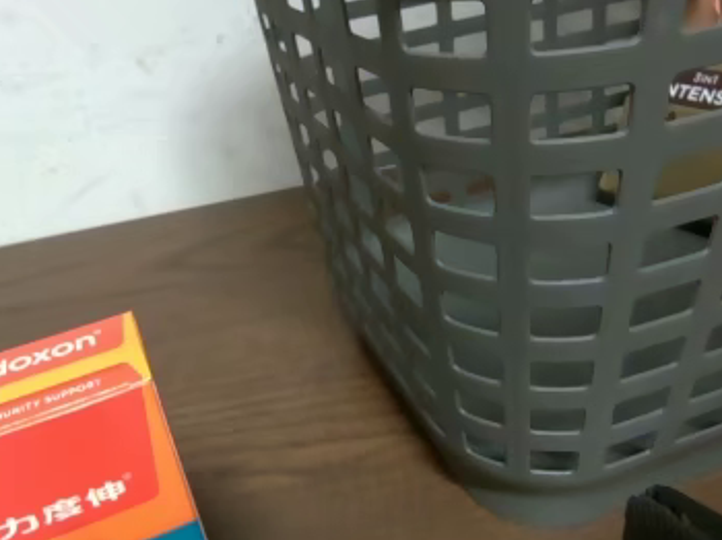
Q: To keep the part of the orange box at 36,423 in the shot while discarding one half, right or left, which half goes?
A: right
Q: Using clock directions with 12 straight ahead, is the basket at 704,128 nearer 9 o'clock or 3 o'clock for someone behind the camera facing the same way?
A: 3 o'clock
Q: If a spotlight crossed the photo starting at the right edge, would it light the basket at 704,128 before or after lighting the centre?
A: before
